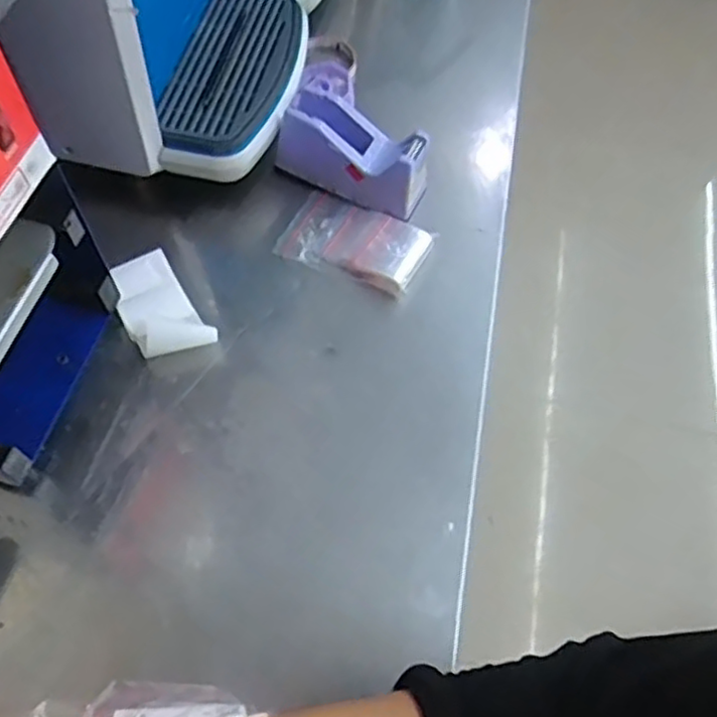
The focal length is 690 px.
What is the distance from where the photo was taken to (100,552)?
57.6cm

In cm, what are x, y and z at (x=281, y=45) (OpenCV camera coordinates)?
(-8.2, -33.2, 72.8)

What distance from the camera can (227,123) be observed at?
68.2 centimetres

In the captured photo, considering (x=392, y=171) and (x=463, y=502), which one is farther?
(x=392, y=171)

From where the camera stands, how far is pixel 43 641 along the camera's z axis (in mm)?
541

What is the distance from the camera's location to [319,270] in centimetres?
70.5

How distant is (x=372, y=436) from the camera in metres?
0.640

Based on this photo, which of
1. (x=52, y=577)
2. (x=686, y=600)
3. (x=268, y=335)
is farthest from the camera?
(x=686, y=600)

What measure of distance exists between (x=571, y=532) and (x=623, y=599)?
18.3 centimetres

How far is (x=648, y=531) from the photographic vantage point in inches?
54.72

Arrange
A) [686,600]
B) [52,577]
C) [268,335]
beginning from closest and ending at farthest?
[52,577] < [268,335] < [686,600]

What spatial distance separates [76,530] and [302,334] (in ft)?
0.882

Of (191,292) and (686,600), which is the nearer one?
(191,292)

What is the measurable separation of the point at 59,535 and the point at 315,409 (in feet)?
0.801

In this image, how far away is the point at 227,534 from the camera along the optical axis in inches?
23.00

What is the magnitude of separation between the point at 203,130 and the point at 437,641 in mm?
519

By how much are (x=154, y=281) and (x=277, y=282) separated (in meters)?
0.122

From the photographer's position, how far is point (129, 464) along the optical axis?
60.6 cm

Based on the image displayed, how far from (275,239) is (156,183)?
0.170 m

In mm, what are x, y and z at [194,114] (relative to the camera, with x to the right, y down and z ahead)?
(-164, -245, 689)

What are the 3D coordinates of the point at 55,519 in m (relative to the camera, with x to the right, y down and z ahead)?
(-0.260, 0.138, 0.590)

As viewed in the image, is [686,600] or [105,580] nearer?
[105,580]

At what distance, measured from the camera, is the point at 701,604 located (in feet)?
4.594
